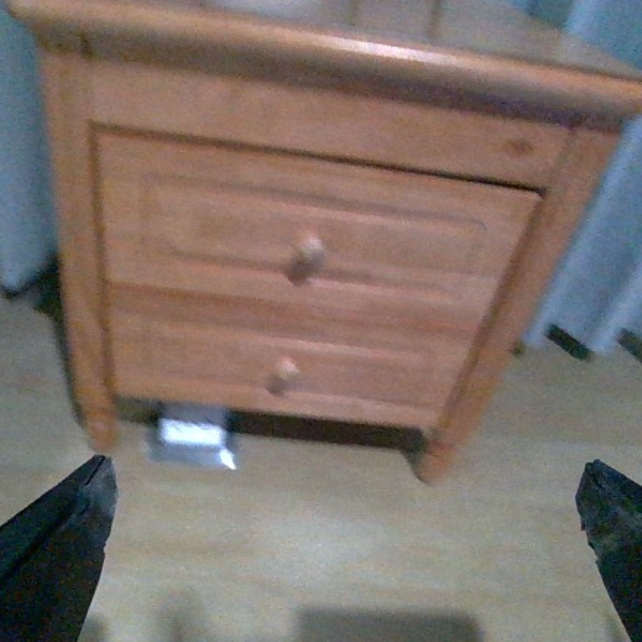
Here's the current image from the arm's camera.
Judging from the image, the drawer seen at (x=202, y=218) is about 14 inches long.
